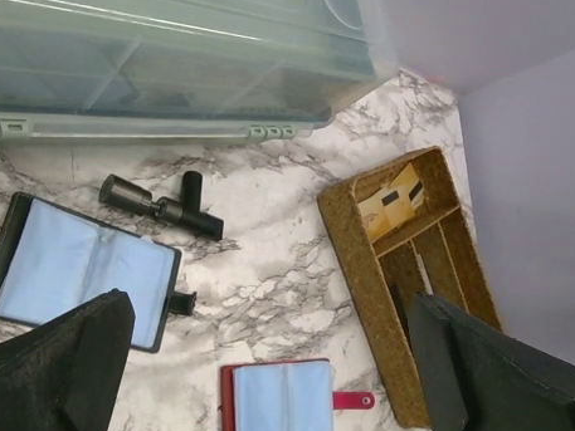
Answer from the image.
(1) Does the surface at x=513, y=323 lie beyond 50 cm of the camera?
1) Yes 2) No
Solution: 1
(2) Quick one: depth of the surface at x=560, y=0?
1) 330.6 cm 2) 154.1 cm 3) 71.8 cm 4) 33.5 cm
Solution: 3
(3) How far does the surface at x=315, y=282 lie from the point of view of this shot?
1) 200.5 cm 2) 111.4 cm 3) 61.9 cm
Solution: 3
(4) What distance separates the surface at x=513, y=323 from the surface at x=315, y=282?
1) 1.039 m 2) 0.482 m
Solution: 2
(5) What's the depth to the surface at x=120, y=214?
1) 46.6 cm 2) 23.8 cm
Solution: 1
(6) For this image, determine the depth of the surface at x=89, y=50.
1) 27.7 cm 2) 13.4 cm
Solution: 1
